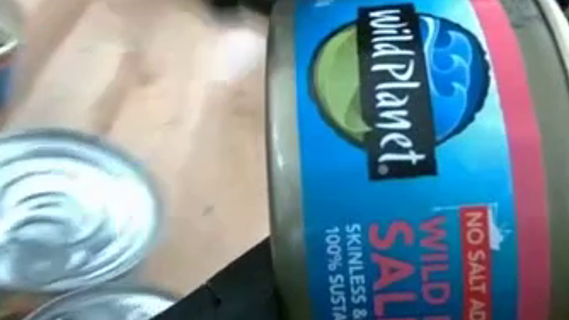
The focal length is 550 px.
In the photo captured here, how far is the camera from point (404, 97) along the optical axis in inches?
2.87

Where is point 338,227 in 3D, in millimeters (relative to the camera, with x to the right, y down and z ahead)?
(7, 9, 72)

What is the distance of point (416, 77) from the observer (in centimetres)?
7.3

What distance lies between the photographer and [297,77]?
77 mm

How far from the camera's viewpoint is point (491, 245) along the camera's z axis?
2.71 inches

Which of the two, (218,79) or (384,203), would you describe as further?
(218,79)

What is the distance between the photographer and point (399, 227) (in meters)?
0.070

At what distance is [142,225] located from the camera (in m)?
0.241

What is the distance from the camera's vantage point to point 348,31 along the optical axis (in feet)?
0.260

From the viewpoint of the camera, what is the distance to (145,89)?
373 mm

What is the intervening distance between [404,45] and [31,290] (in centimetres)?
18.4

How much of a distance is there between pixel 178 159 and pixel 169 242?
0.205ft

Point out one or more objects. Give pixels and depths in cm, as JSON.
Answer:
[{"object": "curved label wall", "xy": [435, 176], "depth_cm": 7.0}]

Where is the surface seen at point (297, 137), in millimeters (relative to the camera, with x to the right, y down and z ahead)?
(2, -3, 74)

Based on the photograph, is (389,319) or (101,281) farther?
(101,281)

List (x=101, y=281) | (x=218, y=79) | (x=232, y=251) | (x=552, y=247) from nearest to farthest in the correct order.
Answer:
(x=552, y=247) → (x=101, y=281) → (x=232, y=251) → (x=218, y=79)

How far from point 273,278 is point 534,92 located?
1.74 inches

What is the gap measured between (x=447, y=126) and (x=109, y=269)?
0.184 m
